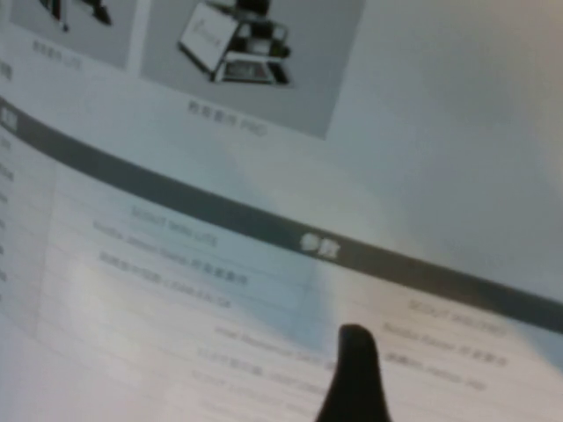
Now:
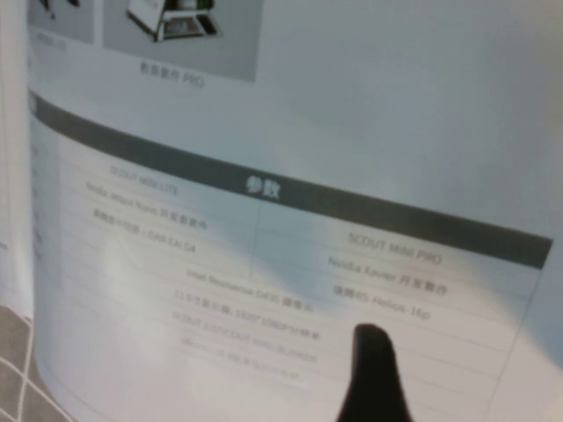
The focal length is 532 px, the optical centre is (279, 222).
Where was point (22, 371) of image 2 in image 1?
out of view
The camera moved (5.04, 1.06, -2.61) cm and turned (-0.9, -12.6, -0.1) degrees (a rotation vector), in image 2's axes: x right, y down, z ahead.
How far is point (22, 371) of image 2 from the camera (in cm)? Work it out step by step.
Match in image 1: out of view, so can't triangulate
Depth by eye ~ 29.9 cm
